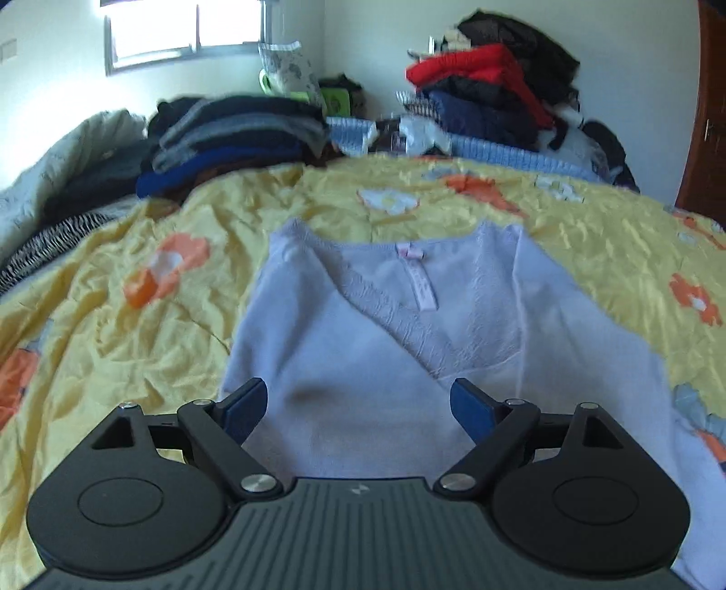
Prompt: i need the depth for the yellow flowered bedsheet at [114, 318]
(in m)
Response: 0.209 metres

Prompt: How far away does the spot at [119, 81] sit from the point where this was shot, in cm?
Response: 109.0 centimetres

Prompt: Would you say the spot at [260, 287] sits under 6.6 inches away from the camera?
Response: no

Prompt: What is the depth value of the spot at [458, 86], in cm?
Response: 119.7 centimetres

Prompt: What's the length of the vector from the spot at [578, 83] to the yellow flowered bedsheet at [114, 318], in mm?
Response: 2251 millimetres

